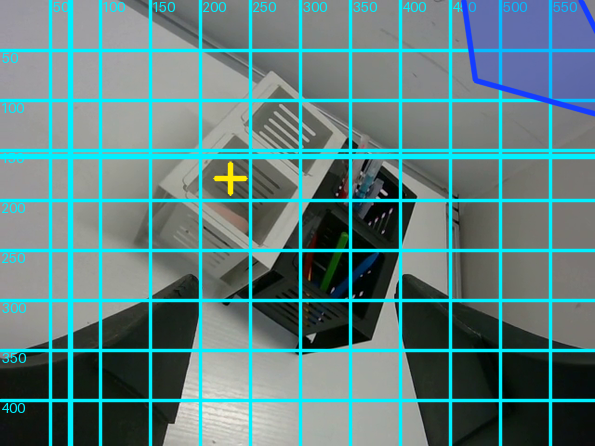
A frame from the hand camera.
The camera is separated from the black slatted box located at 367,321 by 33 cm.
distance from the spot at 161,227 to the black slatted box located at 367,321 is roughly 21 cm
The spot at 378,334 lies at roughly 48 cm from the camera.
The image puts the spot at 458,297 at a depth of 62 cm.
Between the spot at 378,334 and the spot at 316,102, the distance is 40 cm.
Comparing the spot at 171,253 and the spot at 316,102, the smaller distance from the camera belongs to the spot at 171,253.
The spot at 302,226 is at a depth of 32 cm.
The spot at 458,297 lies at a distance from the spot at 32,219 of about 60 cm.
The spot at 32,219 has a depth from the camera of 33 cm.
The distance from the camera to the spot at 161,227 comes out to 35 cm.
